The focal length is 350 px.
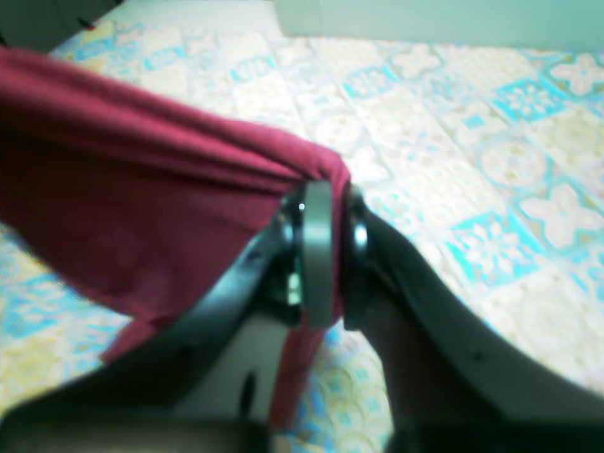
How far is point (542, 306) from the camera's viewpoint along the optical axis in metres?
0.313

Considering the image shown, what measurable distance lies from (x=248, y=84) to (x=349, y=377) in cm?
52.3

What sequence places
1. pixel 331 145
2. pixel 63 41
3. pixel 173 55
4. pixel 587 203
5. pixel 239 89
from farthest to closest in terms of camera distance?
pixel 63 41
pixel 173 55
pixel 239 89
pixel 331 145
pixel 587 203

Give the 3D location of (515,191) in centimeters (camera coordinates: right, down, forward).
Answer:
(25.4, -4.1, 38.9)

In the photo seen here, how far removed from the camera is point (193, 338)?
62 millimetres

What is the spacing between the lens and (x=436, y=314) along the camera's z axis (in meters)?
0.063

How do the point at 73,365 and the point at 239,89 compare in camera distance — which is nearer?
the point at 73,365

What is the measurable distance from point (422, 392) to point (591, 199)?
0.429 metres

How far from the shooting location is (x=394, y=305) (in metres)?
0.074

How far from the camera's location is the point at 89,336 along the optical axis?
0.410m

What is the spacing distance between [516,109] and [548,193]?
15.4 cm

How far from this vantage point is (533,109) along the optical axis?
0.454m

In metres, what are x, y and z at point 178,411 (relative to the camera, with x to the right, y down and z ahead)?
(-0.016, 0.025, 0.048)

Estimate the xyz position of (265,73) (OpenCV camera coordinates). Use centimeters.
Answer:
(-6.4, -28.1, 64.0)

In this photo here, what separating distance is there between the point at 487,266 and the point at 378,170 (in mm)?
182

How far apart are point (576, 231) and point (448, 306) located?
0.386 metres

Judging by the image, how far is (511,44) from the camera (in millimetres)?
537

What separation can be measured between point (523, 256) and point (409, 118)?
0.836 feet

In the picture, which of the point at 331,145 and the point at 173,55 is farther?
the point at 173,55

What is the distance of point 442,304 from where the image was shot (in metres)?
0.066

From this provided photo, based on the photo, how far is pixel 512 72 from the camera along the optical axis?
1.660ft

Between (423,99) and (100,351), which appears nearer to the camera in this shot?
(100,351)

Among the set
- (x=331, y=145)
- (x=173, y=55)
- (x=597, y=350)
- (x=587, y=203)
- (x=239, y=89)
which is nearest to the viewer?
(x=597, y=350)
